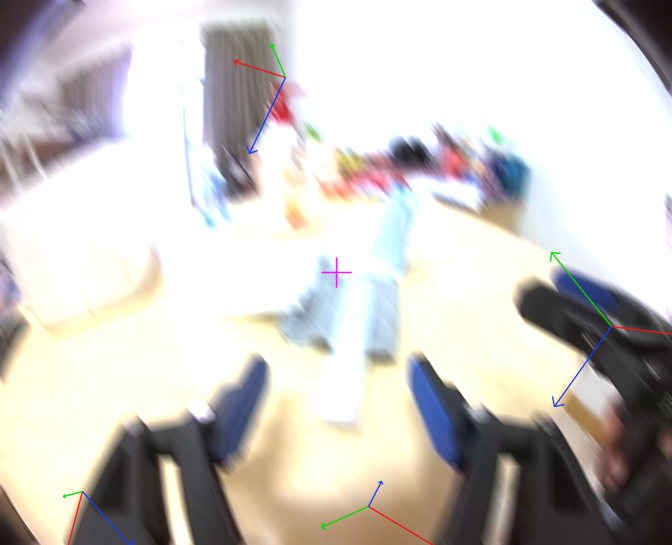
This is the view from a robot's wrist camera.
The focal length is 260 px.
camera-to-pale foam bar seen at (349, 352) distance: 15 cm
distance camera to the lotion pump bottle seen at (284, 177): 28 cm
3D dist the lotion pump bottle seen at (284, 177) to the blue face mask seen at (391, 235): 15 cm
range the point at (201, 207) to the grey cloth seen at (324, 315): 31 cm
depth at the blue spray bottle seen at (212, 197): 34 cm
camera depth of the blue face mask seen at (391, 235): 23 cm
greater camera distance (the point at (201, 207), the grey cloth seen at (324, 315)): the point at (201, 207)
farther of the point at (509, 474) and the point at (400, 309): the point at (400, 309)
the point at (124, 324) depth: 18 cm
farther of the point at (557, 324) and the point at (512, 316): the point at (512, 316)
